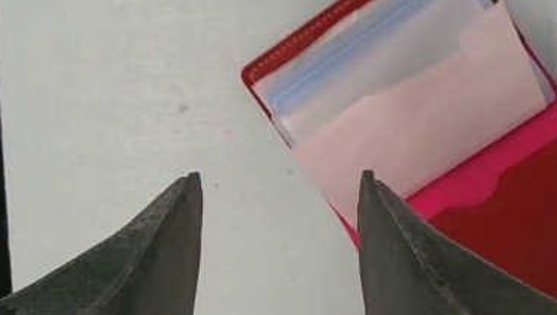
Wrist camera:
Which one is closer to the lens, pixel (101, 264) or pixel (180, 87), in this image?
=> pixel (101, 264)
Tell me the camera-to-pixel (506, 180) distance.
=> roughly 9.7 inches
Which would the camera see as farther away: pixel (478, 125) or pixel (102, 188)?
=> pixel (102, 188)
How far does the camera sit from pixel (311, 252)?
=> roughly 11.1 inches
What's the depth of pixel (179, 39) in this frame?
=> roughly 11.1 inches
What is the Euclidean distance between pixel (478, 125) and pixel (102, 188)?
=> roughly 6.5 inches
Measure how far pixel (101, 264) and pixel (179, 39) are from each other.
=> roughly 7.9 inches
